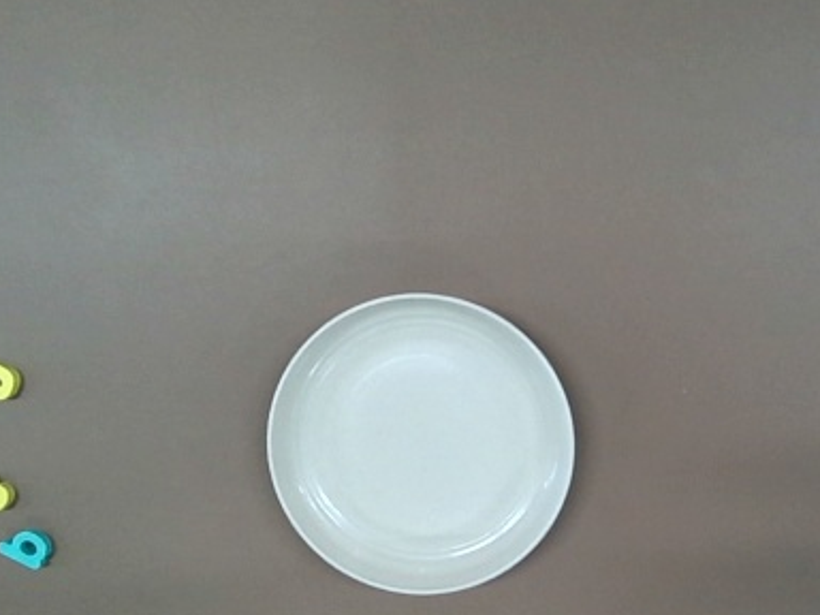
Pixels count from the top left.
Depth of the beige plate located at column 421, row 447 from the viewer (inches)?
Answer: Approximately 21.9 in.
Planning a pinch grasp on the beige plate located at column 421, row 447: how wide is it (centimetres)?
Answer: My estimate is 20.3 cm.
